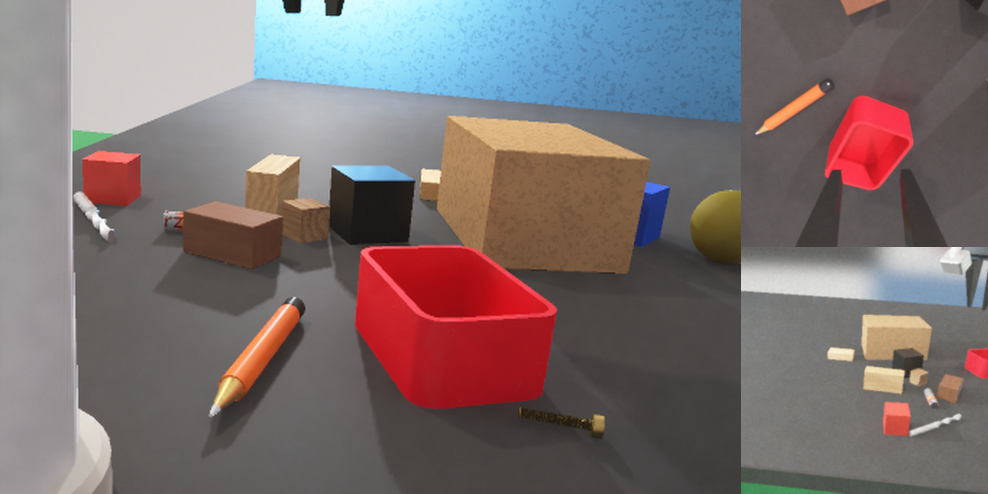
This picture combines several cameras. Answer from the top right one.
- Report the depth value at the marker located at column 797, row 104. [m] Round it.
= 0.27
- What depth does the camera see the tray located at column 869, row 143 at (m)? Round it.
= 0.32
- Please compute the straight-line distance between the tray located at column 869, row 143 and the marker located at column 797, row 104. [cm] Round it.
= 10
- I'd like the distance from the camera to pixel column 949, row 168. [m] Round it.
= 0.35
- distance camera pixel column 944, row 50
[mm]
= 240
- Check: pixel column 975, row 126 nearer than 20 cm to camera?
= No
